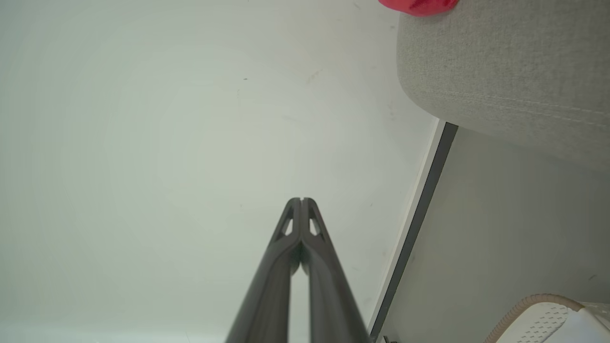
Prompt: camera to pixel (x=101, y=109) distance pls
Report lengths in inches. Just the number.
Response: 22.2

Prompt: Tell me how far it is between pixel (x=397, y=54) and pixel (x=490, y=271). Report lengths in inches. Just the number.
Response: 20.9

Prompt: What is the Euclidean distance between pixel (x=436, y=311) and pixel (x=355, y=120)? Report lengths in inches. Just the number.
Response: 24.8

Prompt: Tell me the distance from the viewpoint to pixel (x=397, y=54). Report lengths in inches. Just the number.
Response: 13.8

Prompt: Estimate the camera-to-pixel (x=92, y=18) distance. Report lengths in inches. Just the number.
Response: 18.9

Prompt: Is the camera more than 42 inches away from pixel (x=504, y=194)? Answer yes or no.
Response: no

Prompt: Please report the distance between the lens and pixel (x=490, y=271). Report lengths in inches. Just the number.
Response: 20.9

